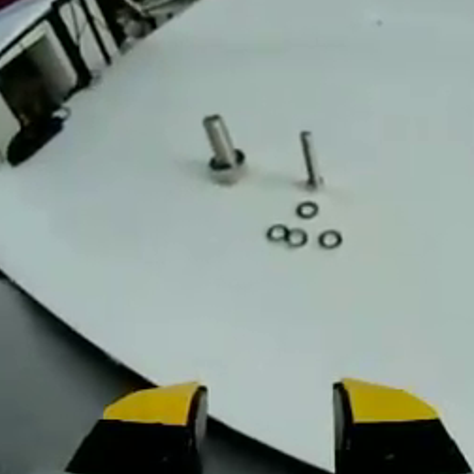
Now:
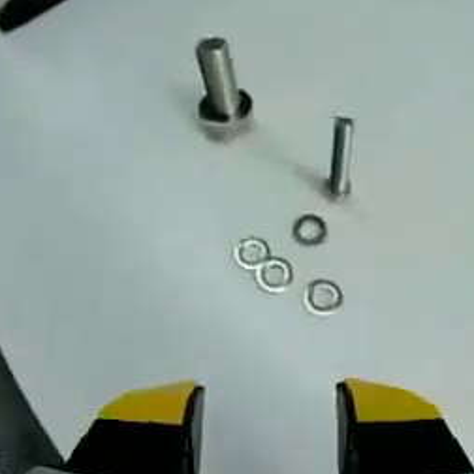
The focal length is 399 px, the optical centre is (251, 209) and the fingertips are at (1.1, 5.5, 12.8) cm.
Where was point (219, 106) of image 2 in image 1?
[224, 159]
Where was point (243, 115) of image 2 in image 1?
[240, 163]
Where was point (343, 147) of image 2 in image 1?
[310, 152]
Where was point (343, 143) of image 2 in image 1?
[310, 149]
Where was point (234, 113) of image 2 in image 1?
[234, 162]
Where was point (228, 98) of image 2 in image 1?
[229, 153]
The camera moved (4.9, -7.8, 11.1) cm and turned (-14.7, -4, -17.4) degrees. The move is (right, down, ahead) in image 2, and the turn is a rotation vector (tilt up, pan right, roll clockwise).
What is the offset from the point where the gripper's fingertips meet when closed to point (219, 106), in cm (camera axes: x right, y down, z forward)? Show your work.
Match in image 1: (224, 159)
Lens distortion: small
Corrected for the turn = (224, 159) rotated by (14.7, 4, 17.4) degrees = (284, 49)
Shift in x = 284 - 219 = 65 px
Pixels from centre = 284 - 251 = 33 px
Depth = (focal length × move right - pixels from centre × move ahead) / shift = (399 × 4.9 - 33 × 11.1) / 65 = (1955.1 - 366.3) / 65 = 1588.8 / 65 = 24.4 cm
Right of the camera ≈ -2.1 cm
Down from the camera ≈ -6.5 cm
From the fingertips = (right, down, depth) - fingertips = (-2.1, -6.5, 24.4) - (1.1, 5.5, 12.8) = (-3.2, -12.0, 11.6) cm
Between the fingers? no
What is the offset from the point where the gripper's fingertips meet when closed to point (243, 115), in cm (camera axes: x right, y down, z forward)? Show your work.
Match in image 1: (240, 163)
Lens distortion: small
Corrected for the turn = (240, 163) rotated by (14.7, 4, 17.4) degrees = (299, 58)
Shift in y = 58 - 115 = -57 px
Pixels from centre = 58 - 209 = -151 px
Depth = (focal length × move down - pixels from centre × move ahead) / shift = (399 × (-7.8) - (-151) × 11.1) / (-57) = (-3112.2 - (-1676.1)) / (-57) = -1436.1 / (-57) = 25.2 cm
Right of the camera = (x - centre x) × depth / focal length = (243 - 251) × 25.2 / 399 = -0.5 cm
Down from the camera = (y - centre y) × depth / focal length = (115 - 209) × 25.2 / 399 = -5.9 cm
From the fingertips = (right, down, depth) - fingertips = (-0.5, -5.9, 25.2) - (1.1, 5.5, 12.8) = (-1.6, -11.4, 12.4) cm
Between the fingers? no
